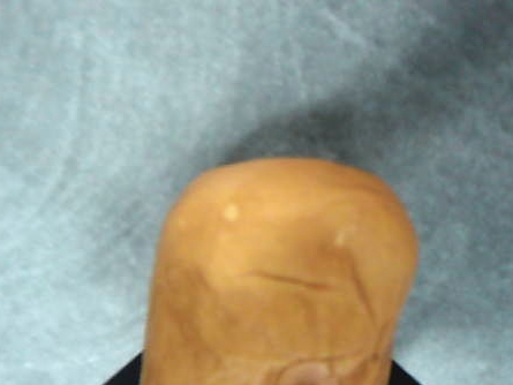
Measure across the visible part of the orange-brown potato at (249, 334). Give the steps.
Real size ≈ 4.1 cm
Edges: (146, 323), (391, 351)
Apparent size = √((391 − 146)² + (351 − 323)²) = 247 px
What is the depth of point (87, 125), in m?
0.117
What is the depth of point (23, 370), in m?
0.141
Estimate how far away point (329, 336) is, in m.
0.078
